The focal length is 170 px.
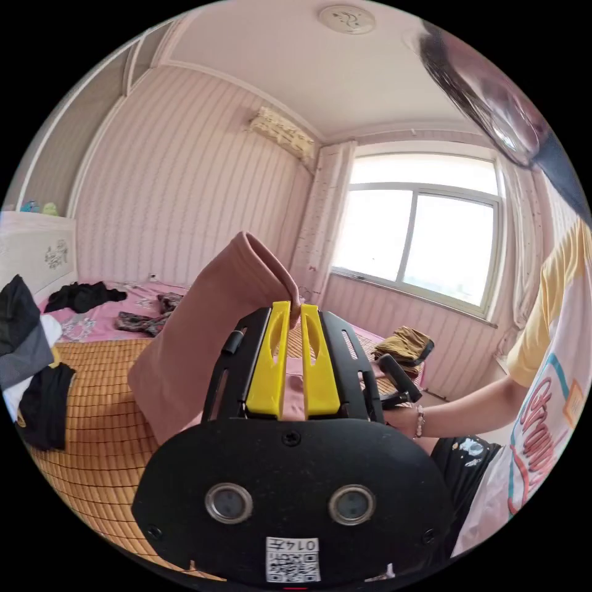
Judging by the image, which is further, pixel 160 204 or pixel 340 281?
pixel 340 281

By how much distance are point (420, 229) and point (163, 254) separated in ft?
11.333

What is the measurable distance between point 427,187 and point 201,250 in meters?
3.352

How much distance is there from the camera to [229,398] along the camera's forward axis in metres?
0.061

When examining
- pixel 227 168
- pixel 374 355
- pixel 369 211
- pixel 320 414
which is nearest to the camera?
pixel 320 414

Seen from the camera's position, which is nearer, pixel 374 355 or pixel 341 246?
pixel 374 355

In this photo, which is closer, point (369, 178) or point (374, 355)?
point (374, 355)

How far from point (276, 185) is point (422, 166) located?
235.3cm

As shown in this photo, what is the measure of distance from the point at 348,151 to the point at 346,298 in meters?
2.585

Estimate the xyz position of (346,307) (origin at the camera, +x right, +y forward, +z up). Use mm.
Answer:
(730, 2608, -96)

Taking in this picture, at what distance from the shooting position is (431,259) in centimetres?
191.3

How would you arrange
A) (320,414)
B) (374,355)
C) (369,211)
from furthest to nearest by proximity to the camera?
1. (369,211)
2. (374,355)
3. (320,414)

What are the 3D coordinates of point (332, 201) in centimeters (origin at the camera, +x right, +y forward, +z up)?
(57.2, 261.6, 168.7)

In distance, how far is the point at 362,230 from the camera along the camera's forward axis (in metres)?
2.592

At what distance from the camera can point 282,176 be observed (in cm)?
242.0

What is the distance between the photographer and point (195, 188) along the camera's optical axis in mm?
1674

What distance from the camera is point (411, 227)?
2.065m

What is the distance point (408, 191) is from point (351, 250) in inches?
53.54

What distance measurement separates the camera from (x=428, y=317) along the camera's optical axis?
1792 millimetres

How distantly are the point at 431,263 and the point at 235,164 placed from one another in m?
3.025

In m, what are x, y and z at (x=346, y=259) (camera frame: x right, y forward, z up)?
(0.795, 2.791, 0.701)

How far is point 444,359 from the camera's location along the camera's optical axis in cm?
162.4

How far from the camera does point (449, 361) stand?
1578 mm
